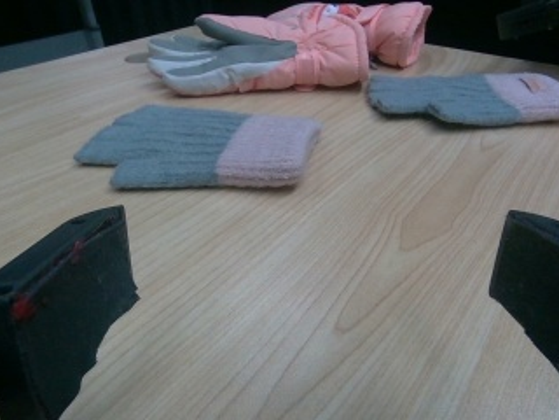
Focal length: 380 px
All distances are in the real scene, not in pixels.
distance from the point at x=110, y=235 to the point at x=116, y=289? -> 1.2 cm
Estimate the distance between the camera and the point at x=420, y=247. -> 18.8 cm
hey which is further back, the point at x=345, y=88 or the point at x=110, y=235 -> the point at x=345, y=88
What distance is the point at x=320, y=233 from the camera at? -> 19.6 cm
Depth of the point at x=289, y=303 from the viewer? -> 16.1 cm
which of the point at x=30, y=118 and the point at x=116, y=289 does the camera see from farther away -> the point at x=30, y=118
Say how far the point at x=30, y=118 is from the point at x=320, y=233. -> 27.8 cm
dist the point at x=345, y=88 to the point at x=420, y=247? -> 22.0 cm
